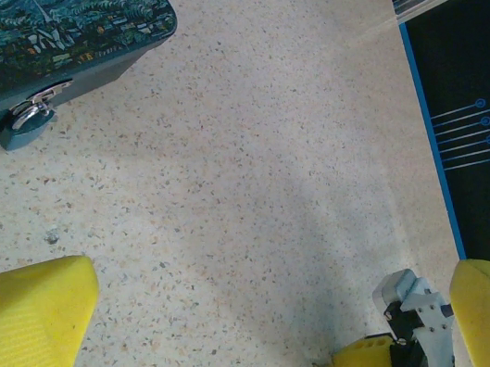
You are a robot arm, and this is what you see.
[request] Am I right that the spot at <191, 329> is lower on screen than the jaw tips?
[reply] Yes.
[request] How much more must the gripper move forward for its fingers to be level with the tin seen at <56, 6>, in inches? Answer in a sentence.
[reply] The forward distance from the fingertips along the tool axis to the tin seen at <56, 6> is 4 inches.
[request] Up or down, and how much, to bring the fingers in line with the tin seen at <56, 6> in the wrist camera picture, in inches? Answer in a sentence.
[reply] The up/down move of the end effector in its own frame that lines it up with the tin seen at <56, 6> is 2 inches up.
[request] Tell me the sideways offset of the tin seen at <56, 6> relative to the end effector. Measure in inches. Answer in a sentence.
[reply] The lateral move that lines the hand up with the tin seen at <56, 6> is 4 inches to the left.
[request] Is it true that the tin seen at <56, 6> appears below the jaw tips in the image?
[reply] No.
